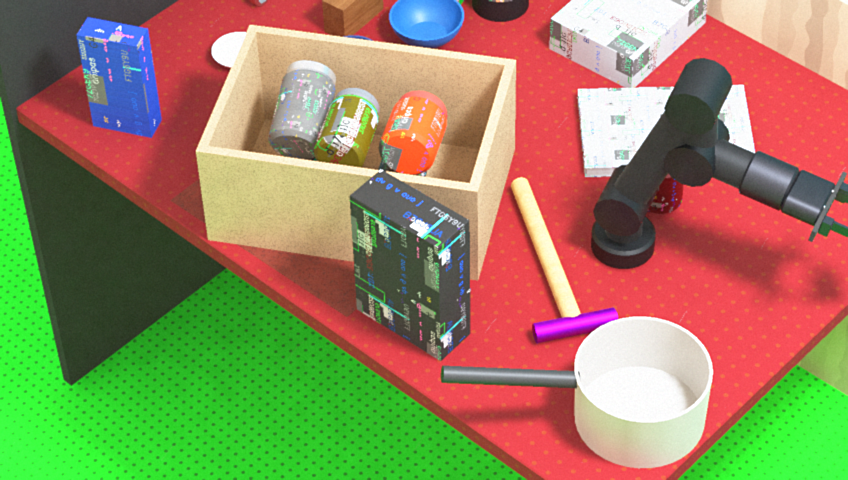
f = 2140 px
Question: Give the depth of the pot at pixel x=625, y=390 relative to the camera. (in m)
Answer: Close to 2.74 m.

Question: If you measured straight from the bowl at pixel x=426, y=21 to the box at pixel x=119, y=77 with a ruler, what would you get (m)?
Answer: About 0.50 m, straight-line.

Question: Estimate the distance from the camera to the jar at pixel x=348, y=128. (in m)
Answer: 2.85 m, roughly.

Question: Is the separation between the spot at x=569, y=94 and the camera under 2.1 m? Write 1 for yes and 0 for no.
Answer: 0

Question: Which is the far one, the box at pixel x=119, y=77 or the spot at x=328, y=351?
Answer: The spot at x=328, y=351 is the more distant one.

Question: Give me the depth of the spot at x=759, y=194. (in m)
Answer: I'd say 2.71 m.

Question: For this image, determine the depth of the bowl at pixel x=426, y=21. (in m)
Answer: Maybe 3.25 m.

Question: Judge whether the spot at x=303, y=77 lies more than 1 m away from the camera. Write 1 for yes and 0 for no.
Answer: 1

